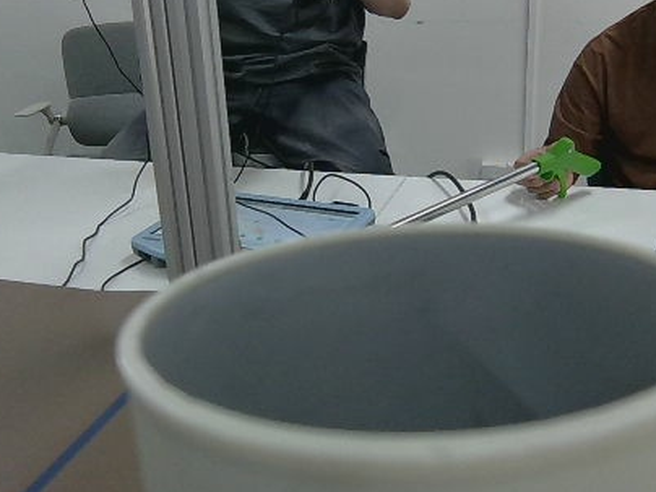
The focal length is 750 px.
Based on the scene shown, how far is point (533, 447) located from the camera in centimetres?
8.5

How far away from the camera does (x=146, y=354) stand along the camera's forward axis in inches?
4.93

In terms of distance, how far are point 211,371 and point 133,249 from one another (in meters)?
0.977

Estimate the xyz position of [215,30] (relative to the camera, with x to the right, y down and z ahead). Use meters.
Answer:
(-0.092, -0.176, 0.606)

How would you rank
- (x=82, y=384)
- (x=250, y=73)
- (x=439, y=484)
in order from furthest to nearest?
1. (x=250, y=73)
2. (x=82, y=384)
3. (x=439, y=484)

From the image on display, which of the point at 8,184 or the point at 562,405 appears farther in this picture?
the point at 8,184

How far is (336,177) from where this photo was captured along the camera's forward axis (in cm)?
135.7

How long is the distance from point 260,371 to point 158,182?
528mm

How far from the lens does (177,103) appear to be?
62.1cm

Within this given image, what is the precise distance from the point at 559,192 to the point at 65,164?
0.978 meters

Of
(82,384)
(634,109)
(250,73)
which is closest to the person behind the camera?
(82,384)

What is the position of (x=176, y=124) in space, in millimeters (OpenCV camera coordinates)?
(-127, -102, 629)

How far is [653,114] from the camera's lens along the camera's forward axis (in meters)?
1.393

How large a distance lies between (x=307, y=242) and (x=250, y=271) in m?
0.013

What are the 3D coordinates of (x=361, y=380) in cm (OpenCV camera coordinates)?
(0.7, 2.8, 16.1)

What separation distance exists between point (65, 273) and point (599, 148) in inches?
40.79

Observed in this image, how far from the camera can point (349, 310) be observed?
6.17 inches

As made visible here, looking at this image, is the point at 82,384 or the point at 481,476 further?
the point at 82,384

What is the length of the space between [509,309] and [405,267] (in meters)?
0.023

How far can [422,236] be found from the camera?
0.502ft

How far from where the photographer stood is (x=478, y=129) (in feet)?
8.190

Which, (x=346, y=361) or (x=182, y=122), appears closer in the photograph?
(x=346, y=361)

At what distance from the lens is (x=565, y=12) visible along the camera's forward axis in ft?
7.452
